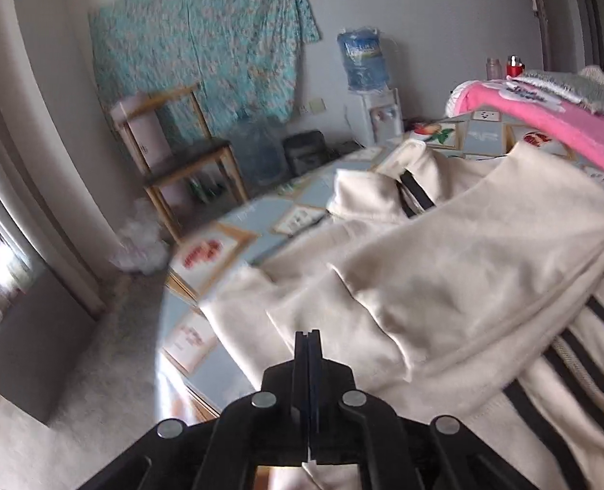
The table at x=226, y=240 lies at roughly 41 centimetres from the camera.
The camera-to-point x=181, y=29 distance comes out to 130 centimetres.
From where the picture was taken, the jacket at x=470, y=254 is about 22 centimetres away.
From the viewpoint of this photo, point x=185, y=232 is 152 centimetres away.
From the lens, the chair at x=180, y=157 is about 121 centimetres away.
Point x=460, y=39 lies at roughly 154 centimetres from the camera.
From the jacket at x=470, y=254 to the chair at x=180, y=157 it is 126 centimetres.
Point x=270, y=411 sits 7 centimetres from the camera.
